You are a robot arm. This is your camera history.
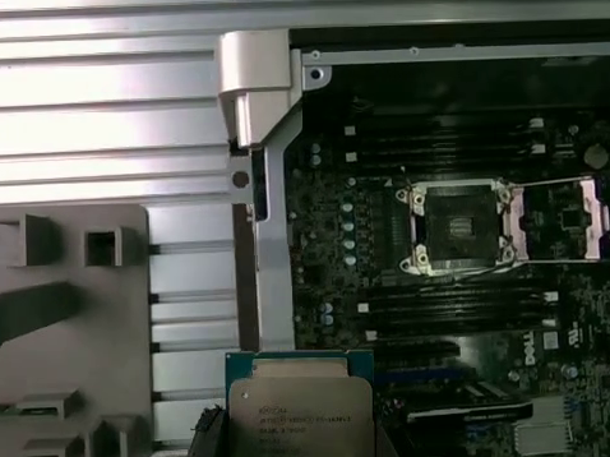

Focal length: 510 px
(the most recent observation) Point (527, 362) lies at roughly 41 cm from the camera.
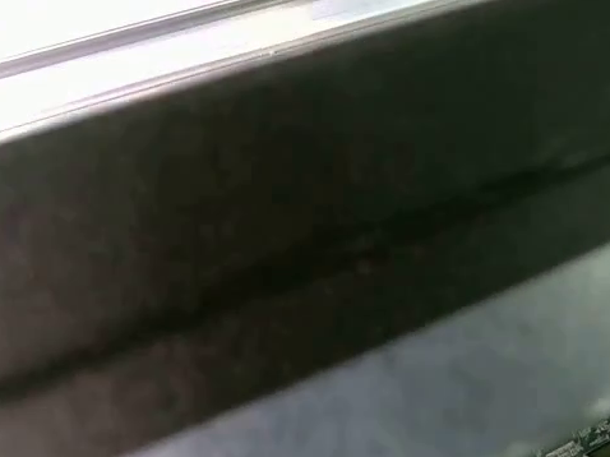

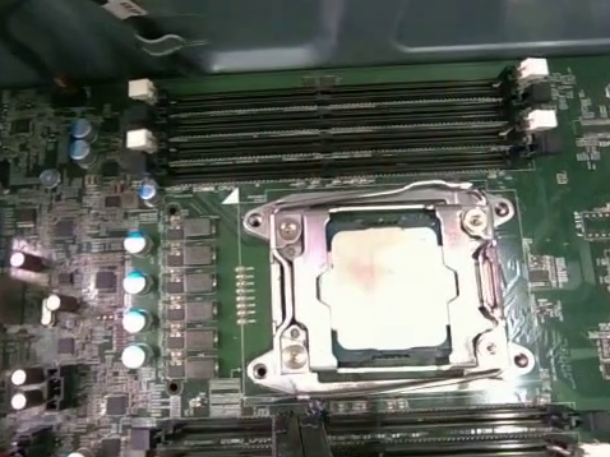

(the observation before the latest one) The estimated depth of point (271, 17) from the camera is 20 cm.
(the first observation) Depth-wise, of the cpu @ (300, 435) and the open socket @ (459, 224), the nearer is the cpu.
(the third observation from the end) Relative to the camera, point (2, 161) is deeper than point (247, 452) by 25 cm.
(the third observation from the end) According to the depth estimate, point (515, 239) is 41 cm from the camera.
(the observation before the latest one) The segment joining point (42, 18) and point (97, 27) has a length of 2 cm.
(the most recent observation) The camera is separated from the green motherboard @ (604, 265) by 20 cm.
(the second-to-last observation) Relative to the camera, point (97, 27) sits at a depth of 19 cm.
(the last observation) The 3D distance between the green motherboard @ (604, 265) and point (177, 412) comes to 17 cm.
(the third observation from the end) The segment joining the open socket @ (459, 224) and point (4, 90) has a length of 39 cm.
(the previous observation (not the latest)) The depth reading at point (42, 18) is 18 cm.
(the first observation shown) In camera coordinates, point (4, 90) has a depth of 40 cm.
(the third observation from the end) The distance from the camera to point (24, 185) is 40 cm.
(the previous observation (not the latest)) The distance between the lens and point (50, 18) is 18 cm.
